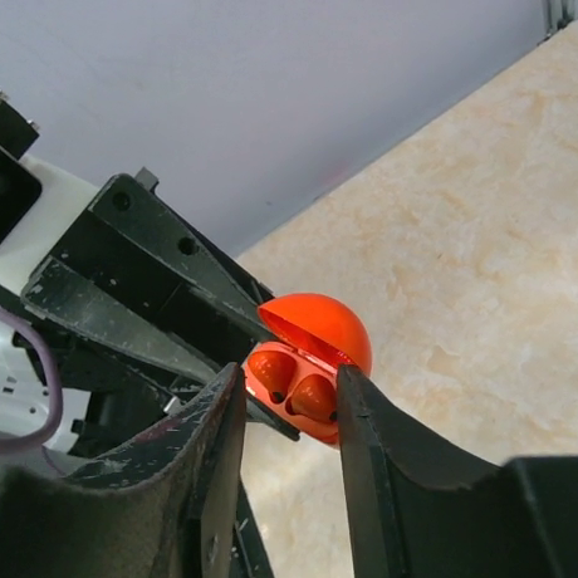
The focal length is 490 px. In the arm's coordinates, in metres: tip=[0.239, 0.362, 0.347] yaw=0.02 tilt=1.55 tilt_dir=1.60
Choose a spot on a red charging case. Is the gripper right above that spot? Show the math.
Red charging case: at (289, 371)
Going straight down, the gripper lands at: (305, 384)
Error right in the picture ~ -0.007 m
Error up in the picture ~ 0.007 m
Picture right, in the arm's axes = (cos(yaw), sin(yaw)) = (cos(0.02), sin(0.02)) = (1.000, 0.020)
Picture up, in the arm's axes = (-sin(yaw), cos(yaw)) = (-0.020, 1.000)
Move = error right * picture right + error up * picture up = -0.007 * (1.000, 0.020) + 0.007 * (-0.020, 1.000) = (-0.007, 0.007) m
New position = tip + move = (0.239, 0.362) + (-0.007, 0.007) = (0.232, 0.369) m
Length of the move = sqrt((-0.007)**2 + 0.007**2) = 0.010 m
Lined up (within 0.02 m)? 0.010 < 0.02, so yes
